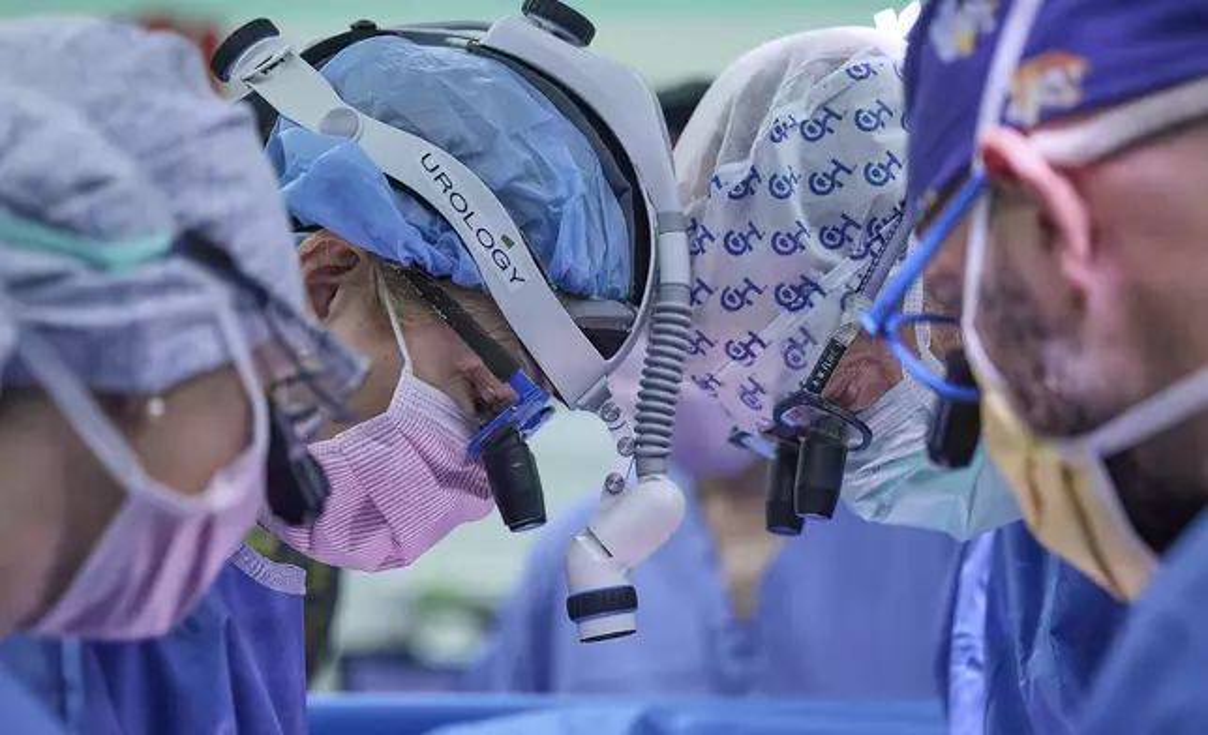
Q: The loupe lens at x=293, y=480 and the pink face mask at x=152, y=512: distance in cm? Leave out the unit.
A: 11
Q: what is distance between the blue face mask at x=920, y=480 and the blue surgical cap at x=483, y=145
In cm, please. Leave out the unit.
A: 35
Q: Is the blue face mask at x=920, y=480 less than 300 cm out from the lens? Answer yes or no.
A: Yes
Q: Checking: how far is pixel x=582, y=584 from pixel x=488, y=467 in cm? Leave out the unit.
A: 9
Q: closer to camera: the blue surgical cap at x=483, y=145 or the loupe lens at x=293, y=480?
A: loupe lens
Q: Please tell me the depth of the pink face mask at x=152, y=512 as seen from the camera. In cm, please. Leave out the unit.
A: 116
